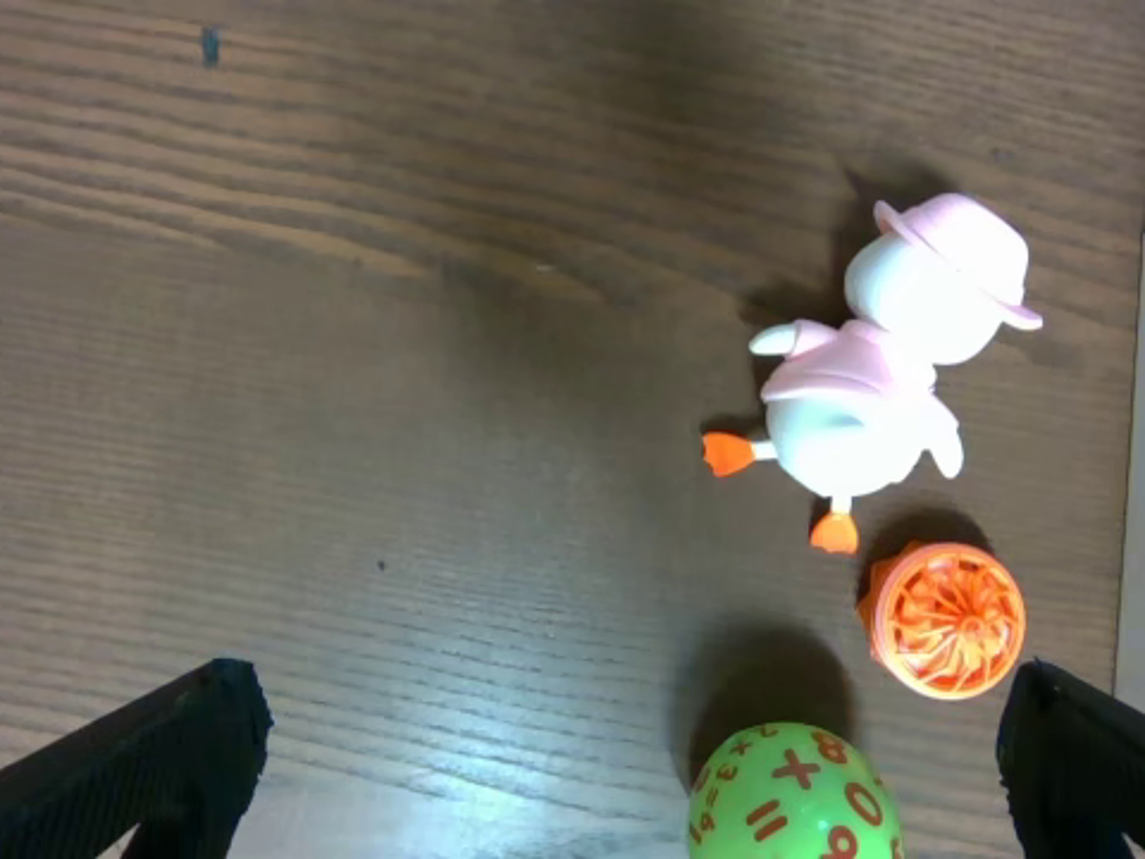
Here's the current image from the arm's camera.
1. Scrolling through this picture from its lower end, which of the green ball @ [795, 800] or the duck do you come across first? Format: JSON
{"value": "the green ball"}
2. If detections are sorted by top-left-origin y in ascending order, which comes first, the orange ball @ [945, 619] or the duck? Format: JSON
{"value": "the duck"}
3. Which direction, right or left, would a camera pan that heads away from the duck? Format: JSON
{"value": "left"}
